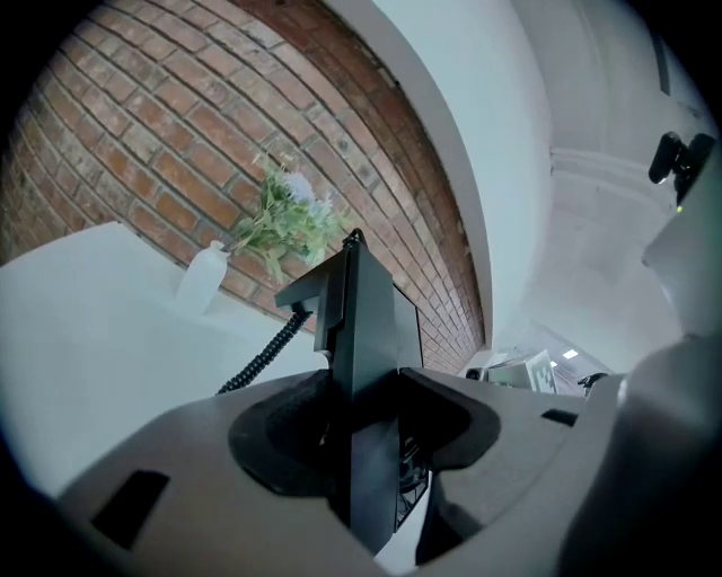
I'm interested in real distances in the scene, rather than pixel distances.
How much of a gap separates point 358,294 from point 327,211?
21.2cm

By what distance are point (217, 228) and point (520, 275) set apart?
179.4 centimetres

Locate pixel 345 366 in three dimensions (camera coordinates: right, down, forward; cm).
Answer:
(-0.9, 4.7, 9.4)

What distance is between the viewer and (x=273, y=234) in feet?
0.829

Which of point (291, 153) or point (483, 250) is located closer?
point (291, 153)

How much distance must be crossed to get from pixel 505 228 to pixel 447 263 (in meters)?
0.336

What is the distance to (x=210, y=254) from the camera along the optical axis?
213 mm

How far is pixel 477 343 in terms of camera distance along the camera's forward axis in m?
1.744

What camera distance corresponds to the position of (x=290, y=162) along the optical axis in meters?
0.305

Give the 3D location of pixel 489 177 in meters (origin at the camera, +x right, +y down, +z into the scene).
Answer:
(0.418, -0.362, 0.427)

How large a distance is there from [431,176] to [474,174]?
0.466 feet

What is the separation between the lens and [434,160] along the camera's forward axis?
0.465 meters

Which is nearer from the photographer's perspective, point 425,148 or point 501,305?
point 425,148

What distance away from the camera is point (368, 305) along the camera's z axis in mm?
109

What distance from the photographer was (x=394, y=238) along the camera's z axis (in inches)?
20.70

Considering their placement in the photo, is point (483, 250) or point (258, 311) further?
point (483, 250)

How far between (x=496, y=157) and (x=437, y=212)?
301 millimetres

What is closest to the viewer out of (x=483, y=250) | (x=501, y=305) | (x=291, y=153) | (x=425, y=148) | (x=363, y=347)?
(x=363, y=347)

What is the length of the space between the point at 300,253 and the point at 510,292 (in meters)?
1.521

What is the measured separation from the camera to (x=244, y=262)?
344mm

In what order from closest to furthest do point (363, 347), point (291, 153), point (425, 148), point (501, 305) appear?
1. point (363, 347)
2. point (291, 153)
3. point (425, 148)
4. point (501, 305)

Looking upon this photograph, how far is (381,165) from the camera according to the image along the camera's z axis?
1.313 feet

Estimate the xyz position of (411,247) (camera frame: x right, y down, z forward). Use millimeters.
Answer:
(173, -140, 577)
